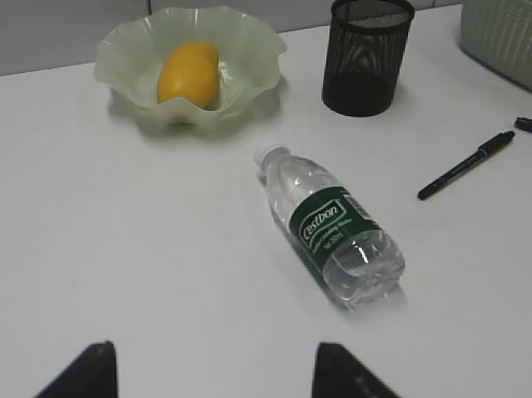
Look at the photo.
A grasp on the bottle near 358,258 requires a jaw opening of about 56 millimetres.
